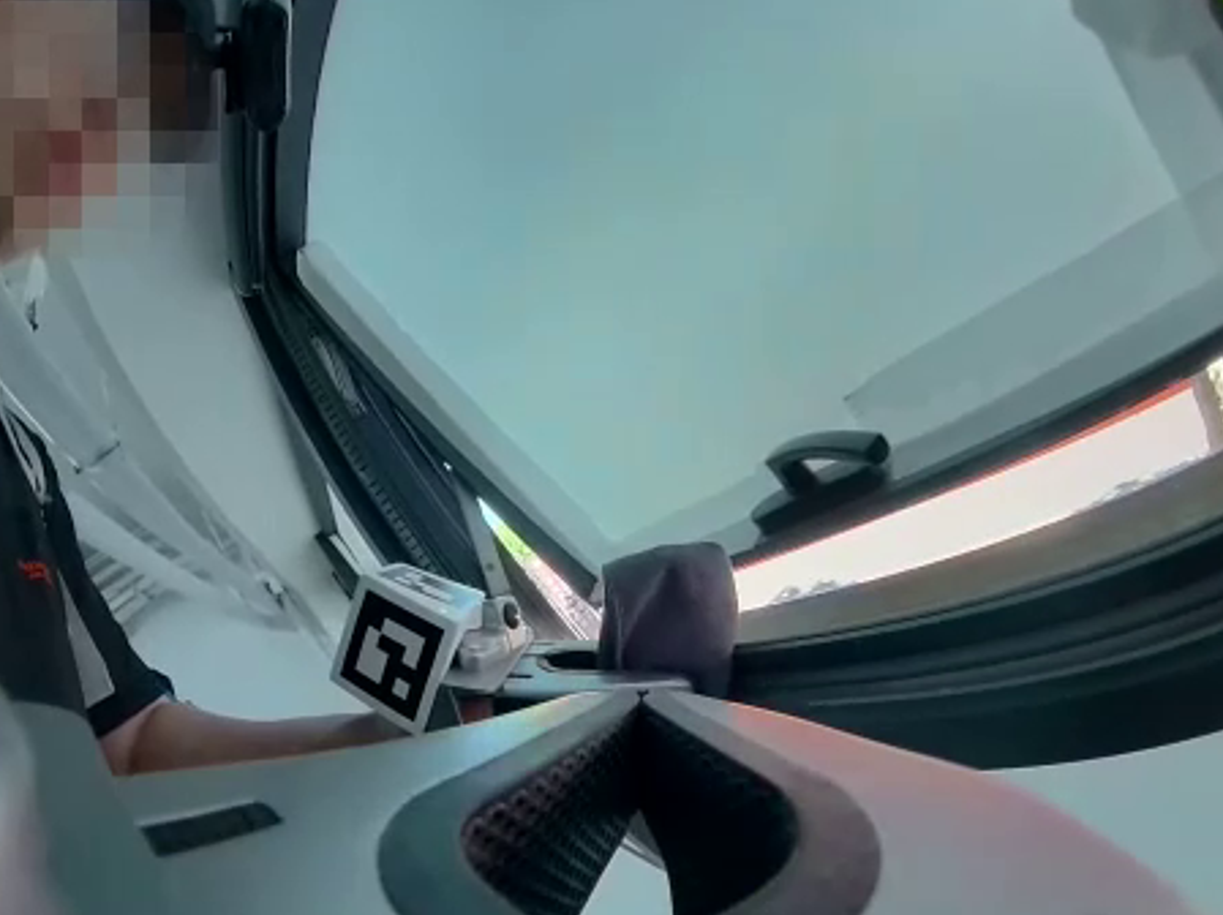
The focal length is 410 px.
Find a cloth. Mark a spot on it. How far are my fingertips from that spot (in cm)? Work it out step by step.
Where the fingertips would meet: at (628, 694), depth ≈ 10.7 cm
Cloth: at (671, 608), depth ≈ 23.5 cm
Ahead = object depth - fingertip depth = 23.5 - 10.7 = 12.8 cm
Right of the fingertips ≈ 1.7 cm
Down from the fingertips ≈ 0.9 cm
Straight-line distance = √(ahead² + right² + down²) = √(12.8² + 1.7² + 0.9²) = 12.9 cm
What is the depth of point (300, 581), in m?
2.062
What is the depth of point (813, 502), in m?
0.311
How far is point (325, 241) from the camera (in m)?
0.457
